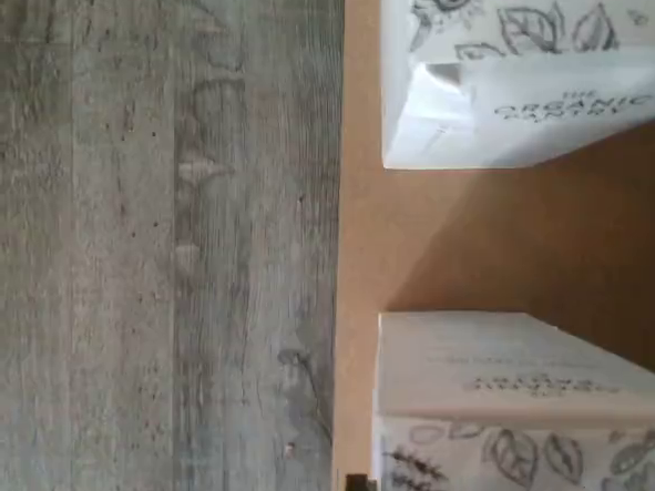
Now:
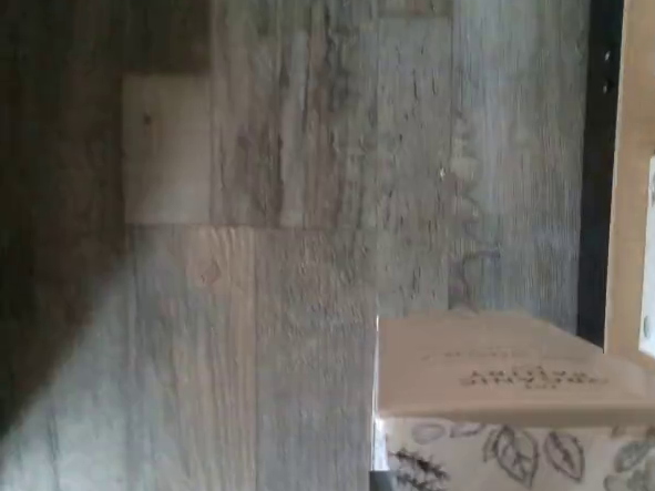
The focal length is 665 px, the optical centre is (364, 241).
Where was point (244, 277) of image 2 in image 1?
out of view
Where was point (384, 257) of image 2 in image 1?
[84, 84]
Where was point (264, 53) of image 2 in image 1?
out of view
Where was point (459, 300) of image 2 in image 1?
[190, 145]
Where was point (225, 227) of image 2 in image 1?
out of view
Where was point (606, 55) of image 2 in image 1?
out of view
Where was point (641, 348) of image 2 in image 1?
[386, 167]
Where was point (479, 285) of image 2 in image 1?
[217, 124]
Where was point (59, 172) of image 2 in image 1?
out of view
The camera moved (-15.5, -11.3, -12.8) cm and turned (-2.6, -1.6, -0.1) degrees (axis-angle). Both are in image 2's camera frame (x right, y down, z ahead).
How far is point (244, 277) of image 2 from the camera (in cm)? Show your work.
Same point in image 1: out of view, so can't triangulate
Estimated depth: about 49.2 cm
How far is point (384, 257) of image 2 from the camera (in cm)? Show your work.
Same point in image 1: (84, 84)
Lens distortion: small
With the camera's turn undone = (84, 84) rotated by (2.6, 1.6, 0.1) degrees = (103, 53)
Disparity in x = 103 - 384 = -281 px
Pixels from centre = 103 - 364 = -261 px
Depth = (focal length * move right - pixels from centre * move ahead) / disparity = (665 * (-15.5) - (-261) * (-12.8)) / (-281) = (-10307.5 - 3340.8) / (-281) = -13648.3 / (-281) = 48.6 cm
